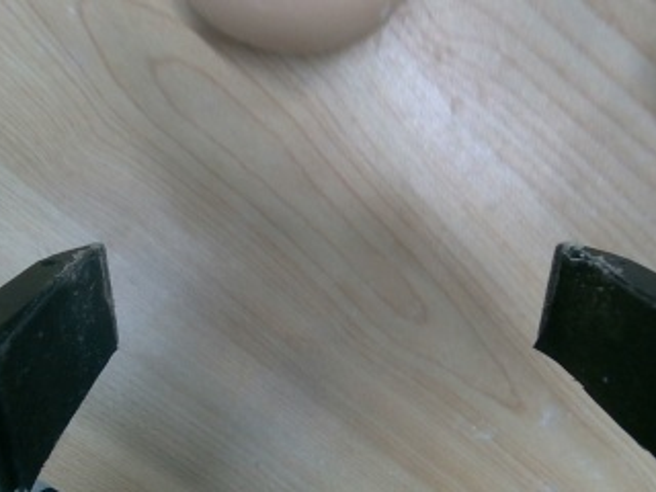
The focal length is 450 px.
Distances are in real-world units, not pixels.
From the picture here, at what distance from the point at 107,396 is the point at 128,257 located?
0.047m

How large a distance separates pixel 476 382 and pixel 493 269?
0.039 metres

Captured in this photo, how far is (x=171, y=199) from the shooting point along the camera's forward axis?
118 millimetres

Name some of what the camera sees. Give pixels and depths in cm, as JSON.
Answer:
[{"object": "soap", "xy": [292, 21], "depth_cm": 10.8}]

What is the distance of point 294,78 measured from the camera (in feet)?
0.369

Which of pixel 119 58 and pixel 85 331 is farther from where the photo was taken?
pixel 119 58

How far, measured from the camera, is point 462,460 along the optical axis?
0.155 m

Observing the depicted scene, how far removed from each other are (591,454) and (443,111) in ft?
0.429

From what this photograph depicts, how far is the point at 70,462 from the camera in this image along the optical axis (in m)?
0.139

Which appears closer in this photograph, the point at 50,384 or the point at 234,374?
the point at 50,384

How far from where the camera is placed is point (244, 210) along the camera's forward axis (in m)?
0.121

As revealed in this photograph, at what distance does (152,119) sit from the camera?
4.39 inches

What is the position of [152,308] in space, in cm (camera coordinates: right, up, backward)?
(-5.1, -1.8, -12.7)

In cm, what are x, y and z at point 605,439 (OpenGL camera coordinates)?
(9.6, -6.7, -15.9)

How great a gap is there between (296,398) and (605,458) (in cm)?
11.3

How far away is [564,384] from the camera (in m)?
0.150

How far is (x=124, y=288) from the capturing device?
0.124m
